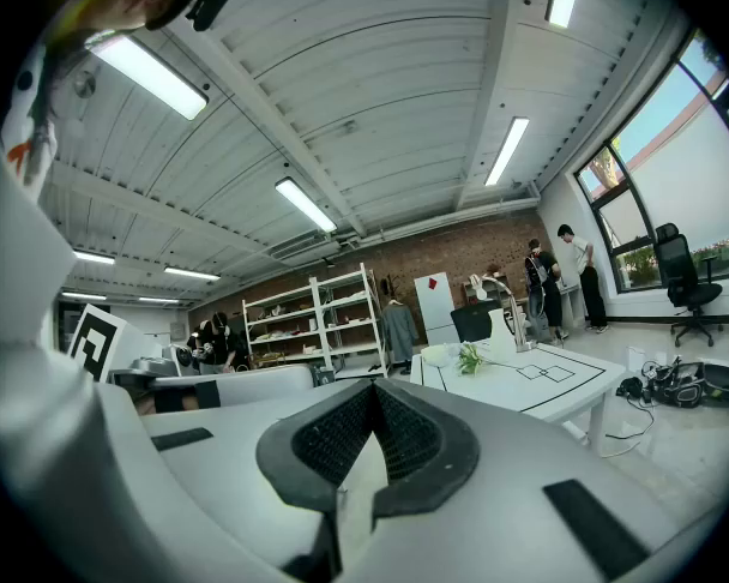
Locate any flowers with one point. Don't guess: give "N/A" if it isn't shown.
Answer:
(469,358)
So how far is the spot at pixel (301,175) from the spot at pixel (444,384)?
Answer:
~2.46 m.
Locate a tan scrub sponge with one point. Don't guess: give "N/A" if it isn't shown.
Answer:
N/A
